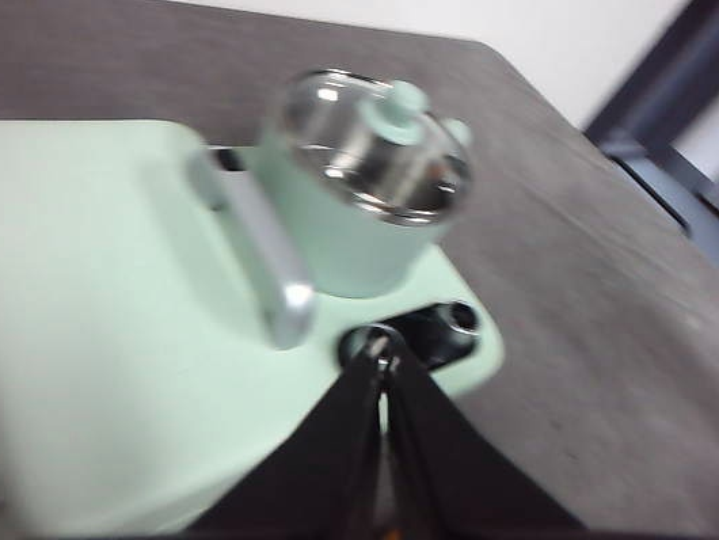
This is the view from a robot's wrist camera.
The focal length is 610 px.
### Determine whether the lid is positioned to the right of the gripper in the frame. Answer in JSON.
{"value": false}

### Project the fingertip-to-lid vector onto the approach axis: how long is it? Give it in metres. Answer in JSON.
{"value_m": 0.318}

